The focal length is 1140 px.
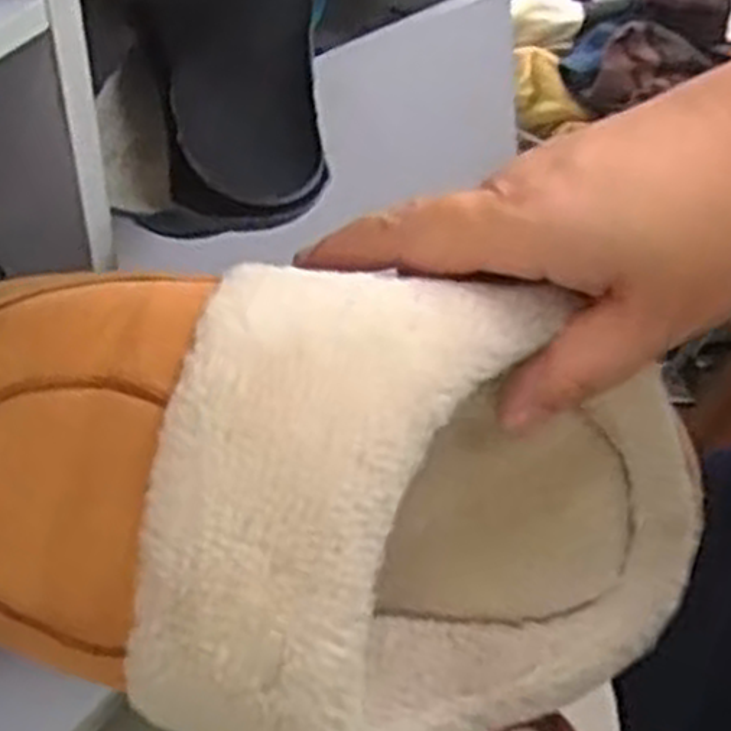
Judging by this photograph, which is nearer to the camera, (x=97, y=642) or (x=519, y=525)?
(x=97, y=642)

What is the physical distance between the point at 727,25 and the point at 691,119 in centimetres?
36.4

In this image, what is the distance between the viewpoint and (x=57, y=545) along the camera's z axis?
30.9 cm

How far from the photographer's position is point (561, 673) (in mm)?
365

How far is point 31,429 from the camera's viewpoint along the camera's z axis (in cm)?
30.8

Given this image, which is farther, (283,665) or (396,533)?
(396,533)

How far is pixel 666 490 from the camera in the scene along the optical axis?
1.211 ft

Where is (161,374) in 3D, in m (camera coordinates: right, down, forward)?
(-0.055, 0.003, 0.307)

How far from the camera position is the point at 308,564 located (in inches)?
11.72

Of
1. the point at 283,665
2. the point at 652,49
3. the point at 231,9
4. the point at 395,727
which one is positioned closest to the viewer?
the point at 283,665

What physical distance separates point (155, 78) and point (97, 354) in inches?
7.13

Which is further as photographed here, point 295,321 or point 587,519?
point 587,519

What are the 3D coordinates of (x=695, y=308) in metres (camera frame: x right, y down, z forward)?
(0.090, -0.017, 0.329)

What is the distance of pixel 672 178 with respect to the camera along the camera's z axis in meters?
0.314

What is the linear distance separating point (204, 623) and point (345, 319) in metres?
0.087

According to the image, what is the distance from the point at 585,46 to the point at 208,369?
0.392 m

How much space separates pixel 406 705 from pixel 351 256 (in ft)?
0.432

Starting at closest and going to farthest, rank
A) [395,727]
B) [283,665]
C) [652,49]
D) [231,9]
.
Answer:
[283,665]
[395,727]
[231,9]
[652,49]

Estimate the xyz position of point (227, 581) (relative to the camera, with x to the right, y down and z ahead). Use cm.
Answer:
(-3.6, 5.5, 29.8)

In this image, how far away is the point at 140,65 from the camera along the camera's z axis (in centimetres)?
45.5

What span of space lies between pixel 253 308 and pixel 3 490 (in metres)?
0.085

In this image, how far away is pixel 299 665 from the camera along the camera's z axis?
0.300 m

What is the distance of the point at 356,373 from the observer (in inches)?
11.93
